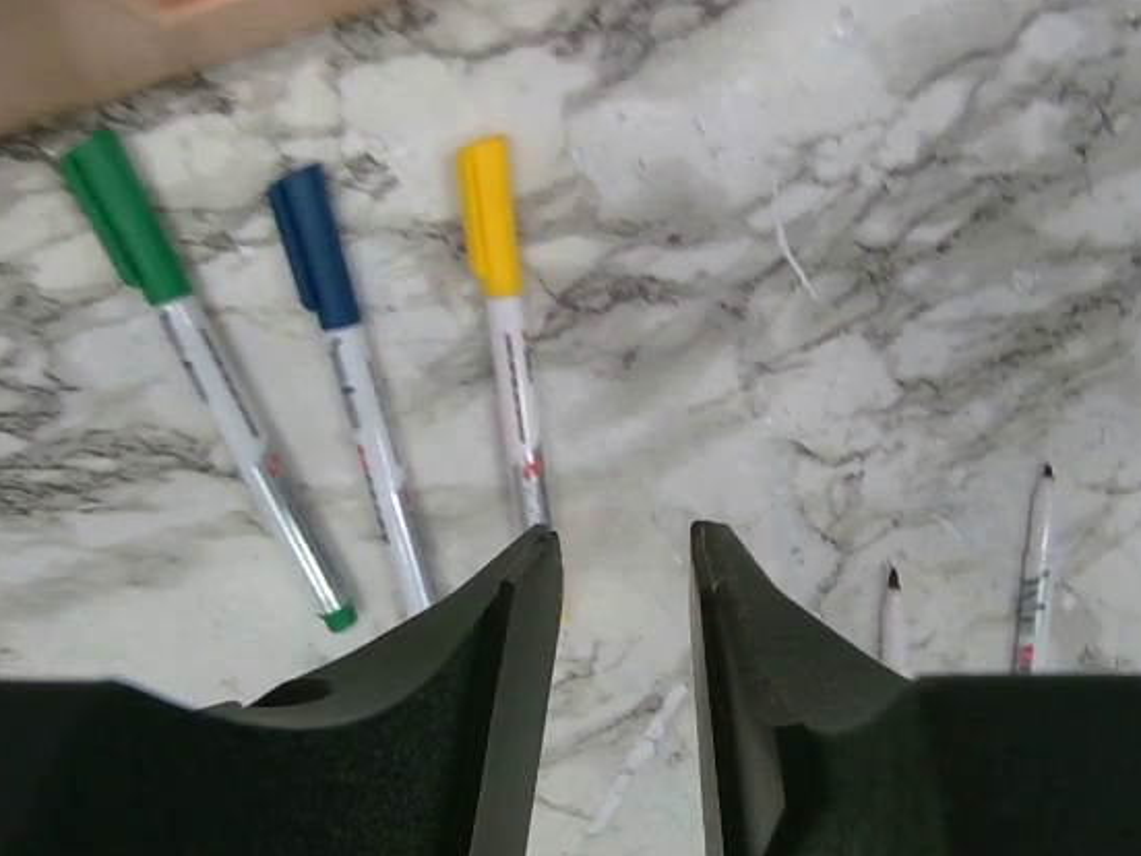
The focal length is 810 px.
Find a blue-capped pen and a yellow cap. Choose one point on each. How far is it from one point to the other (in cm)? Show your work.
Blue-capped pen: at (298, 199), depth ≈ 19.9 cm
Yellow cap: at (482, 160), depth ≈ 20.6 cm
Difference across the image ≈ 4.6 cm
Depth difference = 20.6 - 19.9 = 0.7 cm
Total distance = sqrt(difference across the image^2 + depth difference^2) = sqrt(4.6^2 + 0.7^2) = 4.7 cm
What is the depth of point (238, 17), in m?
0.171
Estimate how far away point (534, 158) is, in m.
0.218
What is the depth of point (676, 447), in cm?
24.9
